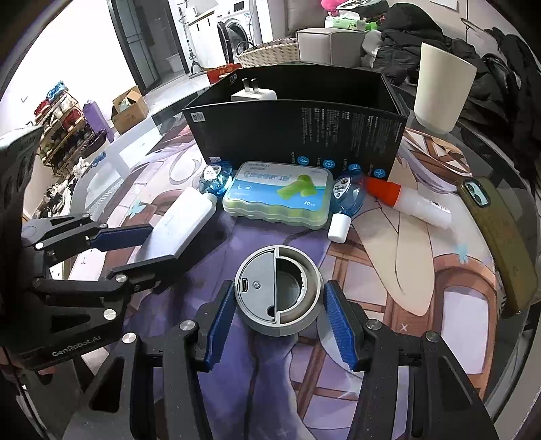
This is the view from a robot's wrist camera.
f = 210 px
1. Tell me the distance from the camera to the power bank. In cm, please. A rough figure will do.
The depth is 15 cm.
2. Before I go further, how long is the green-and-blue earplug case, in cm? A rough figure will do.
Roughly 8 cm.
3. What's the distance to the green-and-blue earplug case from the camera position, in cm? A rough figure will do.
It's roughly 15 cm from the lens.
